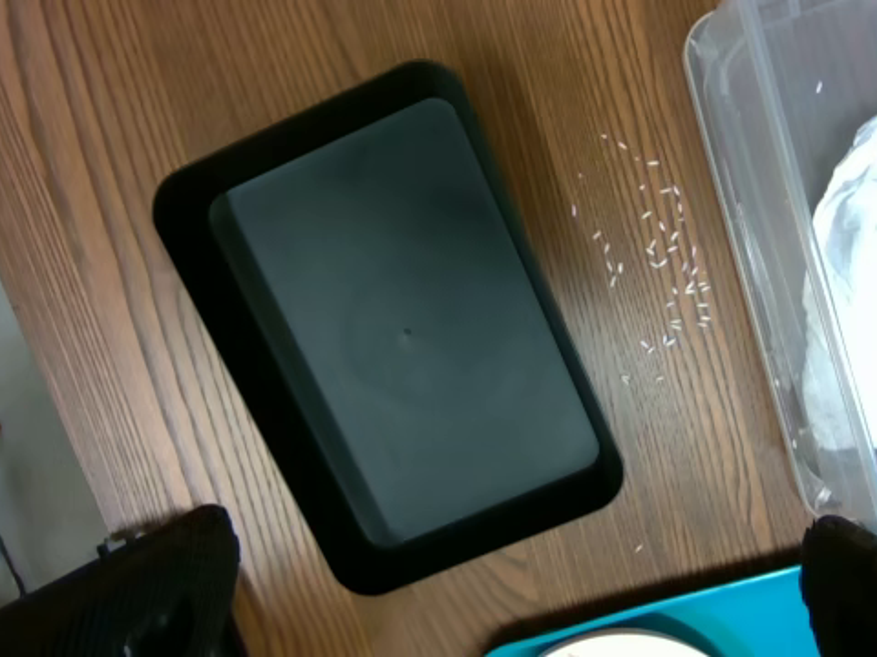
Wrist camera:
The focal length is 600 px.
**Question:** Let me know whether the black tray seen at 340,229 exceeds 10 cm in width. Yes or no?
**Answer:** Yes.

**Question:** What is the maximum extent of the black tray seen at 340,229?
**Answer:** ~0.286 m.

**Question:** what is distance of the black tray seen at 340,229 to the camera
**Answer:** ~0.364 m.

